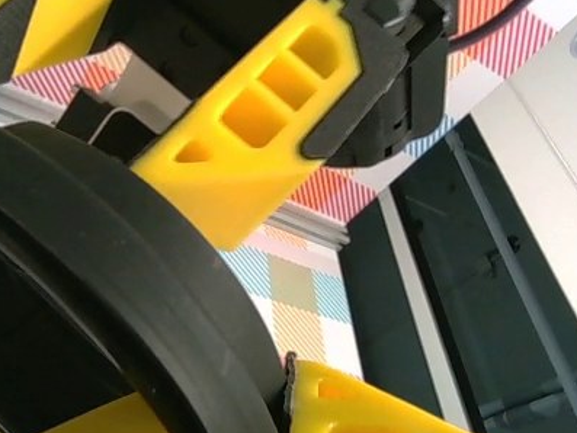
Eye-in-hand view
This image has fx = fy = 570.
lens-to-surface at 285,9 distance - 0.15 meters
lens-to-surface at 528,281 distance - 2.61 meters
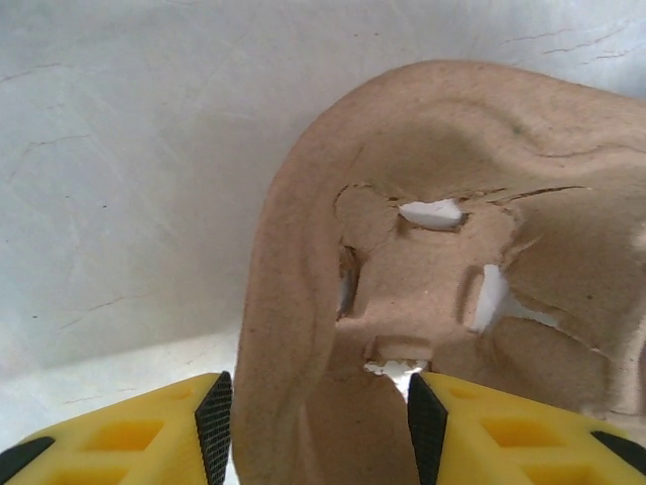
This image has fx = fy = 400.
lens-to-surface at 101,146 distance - 0.09 meters
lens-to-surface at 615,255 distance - 0.10 meters
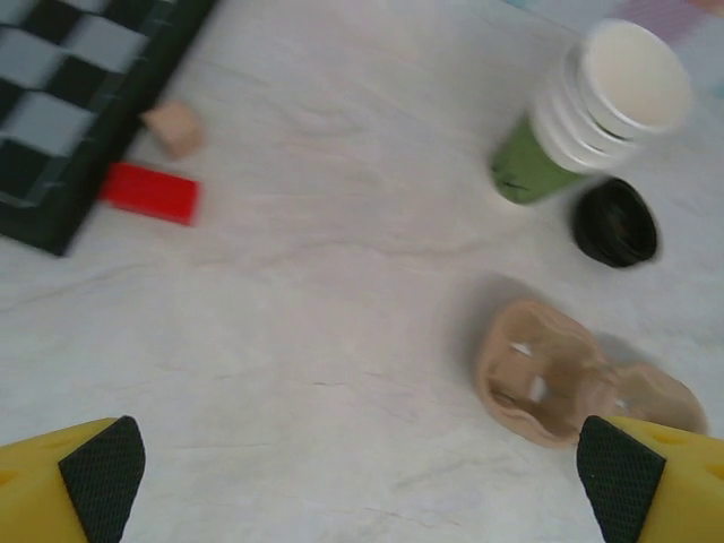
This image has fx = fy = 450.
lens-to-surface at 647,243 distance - 0.43 meters
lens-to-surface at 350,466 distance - 0.33 meters
